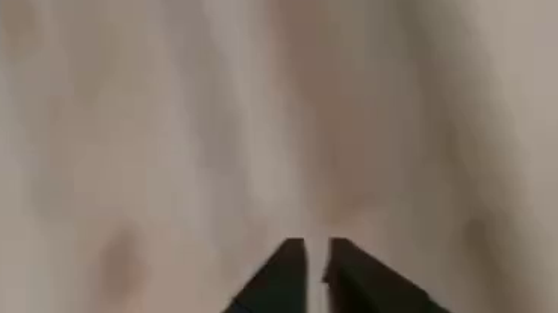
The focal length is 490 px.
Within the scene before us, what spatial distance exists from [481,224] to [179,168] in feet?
0.585

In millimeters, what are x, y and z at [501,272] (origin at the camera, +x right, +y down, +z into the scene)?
(127, 67, 279)

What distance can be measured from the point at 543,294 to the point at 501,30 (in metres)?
0.154

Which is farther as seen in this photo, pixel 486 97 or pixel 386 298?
pixel 486 97

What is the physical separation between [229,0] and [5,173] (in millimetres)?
169

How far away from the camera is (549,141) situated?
0.903ft

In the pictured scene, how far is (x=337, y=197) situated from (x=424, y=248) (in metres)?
0.057

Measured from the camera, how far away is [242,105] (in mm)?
293

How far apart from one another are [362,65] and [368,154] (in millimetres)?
54

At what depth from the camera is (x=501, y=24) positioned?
0.973 feet

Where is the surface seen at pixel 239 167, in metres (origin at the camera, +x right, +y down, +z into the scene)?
(-0.023, 0.006, 0.288)

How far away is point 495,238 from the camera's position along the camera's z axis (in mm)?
282

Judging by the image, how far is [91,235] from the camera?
0.926ft

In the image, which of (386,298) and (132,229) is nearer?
(386,298)

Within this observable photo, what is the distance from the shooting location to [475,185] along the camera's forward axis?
28.6 centimetres

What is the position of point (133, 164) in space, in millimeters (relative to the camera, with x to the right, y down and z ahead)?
(-85, 5, 288)

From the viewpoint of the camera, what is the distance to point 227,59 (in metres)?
0.297

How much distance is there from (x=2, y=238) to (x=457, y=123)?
0.275 metres

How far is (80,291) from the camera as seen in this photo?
0.910ft

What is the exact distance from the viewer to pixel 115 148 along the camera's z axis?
290 mm

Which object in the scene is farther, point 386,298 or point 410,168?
point 410,168
